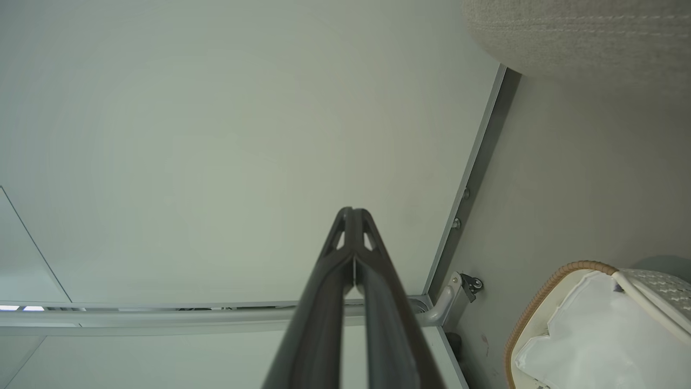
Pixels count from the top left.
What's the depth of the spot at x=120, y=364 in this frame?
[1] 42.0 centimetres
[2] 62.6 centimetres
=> [2] 62.6 centimetres
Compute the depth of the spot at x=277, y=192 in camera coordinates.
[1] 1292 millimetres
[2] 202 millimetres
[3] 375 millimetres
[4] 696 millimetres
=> [4] 696 millimetres
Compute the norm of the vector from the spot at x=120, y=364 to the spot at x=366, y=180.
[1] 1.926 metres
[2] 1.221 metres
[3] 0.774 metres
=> [3] 0.774 metres
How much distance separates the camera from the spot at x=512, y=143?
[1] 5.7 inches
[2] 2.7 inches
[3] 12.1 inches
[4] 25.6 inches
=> [4] 25.6 inches
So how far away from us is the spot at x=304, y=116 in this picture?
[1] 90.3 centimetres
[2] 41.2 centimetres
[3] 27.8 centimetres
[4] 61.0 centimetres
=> [4] 61.0 centimetres
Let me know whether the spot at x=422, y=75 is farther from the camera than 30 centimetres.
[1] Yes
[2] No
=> [1] Yes
